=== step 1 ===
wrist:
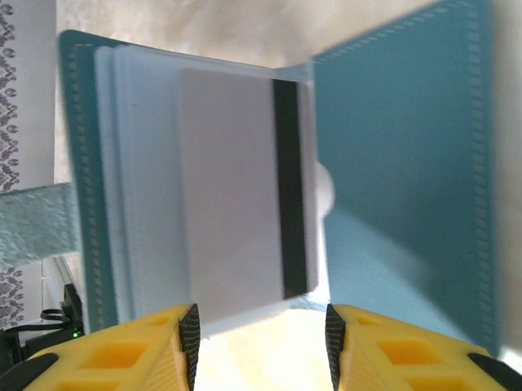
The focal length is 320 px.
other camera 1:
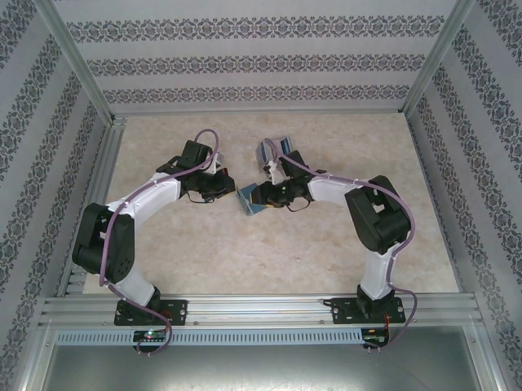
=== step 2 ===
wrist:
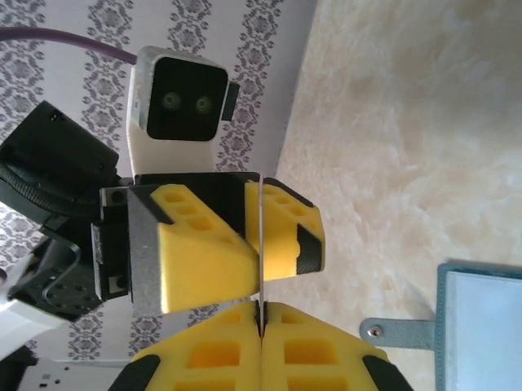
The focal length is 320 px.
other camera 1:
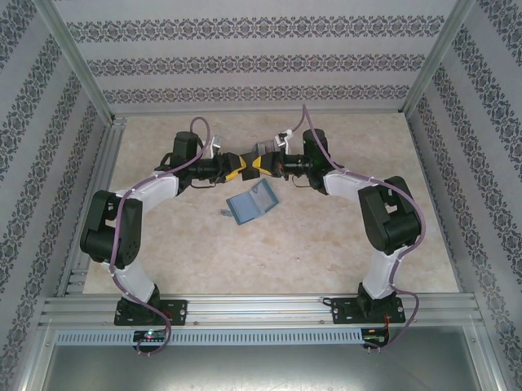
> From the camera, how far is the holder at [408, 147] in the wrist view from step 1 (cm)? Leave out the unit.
10.6
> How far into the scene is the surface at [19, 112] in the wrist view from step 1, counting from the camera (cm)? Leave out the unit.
52.3
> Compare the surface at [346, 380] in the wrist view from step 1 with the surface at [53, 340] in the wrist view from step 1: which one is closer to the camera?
surface at [346, 380] in the wrist view from step 1
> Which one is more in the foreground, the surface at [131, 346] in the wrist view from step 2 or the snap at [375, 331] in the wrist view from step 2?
snap at [375, 331] in the wrist view from step 2
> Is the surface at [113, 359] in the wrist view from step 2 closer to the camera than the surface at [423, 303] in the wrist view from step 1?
No
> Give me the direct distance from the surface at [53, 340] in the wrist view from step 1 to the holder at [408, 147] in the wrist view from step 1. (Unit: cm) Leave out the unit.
46.0
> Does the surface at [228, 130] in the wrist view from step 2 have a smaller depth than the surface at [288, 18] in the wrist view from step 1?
No
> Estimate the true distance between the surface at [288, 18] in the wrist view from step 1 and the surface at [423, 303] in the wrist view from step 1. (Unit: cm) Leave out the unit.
12.6
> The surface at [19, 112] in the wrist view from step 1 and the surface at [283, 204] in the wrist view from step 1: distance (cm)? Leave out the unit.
58.5
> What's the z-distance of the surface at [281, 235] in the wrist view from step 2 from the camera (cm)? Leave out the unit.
14.5
